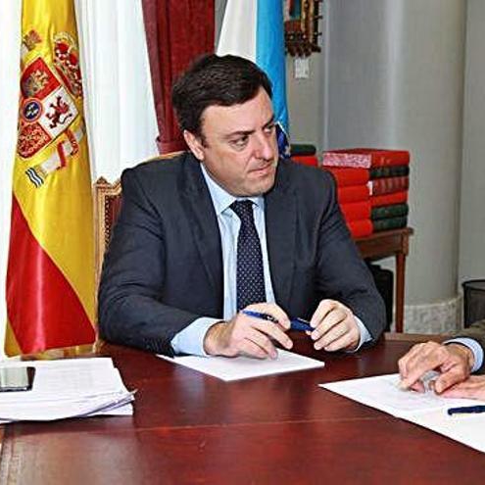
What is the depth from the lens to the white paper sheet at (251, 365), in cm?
229.3
